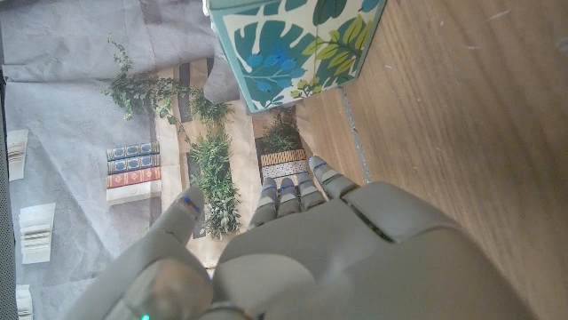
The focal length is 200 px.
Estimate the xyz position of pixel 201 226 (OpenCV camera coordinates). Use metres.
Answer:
(-0.195, 0.142, 0.499)

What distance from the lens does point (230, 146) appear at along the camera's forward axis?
51.5cm

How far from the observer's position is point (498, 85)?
95mm

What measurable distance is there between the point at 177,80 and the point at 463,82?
0.616m

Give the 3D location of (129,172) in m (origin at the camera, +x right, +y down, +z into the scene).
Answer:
(-0.392, 0.020, 0.517)

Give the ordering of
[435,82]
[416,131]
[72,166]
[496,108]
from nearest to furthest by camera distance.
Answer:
1. [496,108]
2. [435,82]
3. [416,131]
4. [72,166]

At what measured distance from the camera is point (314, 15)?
142 millimetres

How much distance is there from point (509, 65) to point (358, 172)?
0.670 feet

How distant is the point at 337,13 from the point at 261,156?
387 mm

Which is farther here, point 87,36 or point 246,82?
point 87,36

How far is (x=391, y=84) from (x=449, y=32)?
2.29 inches

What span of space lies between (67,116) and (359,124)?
75.4cm

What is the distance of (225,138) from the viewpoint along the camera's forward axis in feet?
1.697

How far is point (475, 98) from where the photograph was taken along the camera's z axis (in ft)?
0.348

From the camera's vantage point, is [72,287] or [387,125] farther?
[72,287]

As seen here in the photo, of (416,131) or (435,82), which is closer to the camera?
(435,82)

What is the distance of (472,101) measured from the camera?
0.108m

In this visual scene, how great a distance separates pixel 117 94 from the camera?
532 mm

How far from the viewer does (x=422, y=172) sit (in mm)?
158

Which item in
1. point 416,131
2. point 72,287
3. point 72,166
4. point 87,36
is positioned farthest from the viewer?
point 87,36

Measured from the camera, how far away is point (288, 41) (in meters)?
0.154

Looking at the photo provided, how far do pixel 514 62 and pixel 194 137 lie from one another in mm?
545

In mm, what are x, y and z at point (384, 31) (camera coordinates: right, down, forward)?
(86, -100, 162)
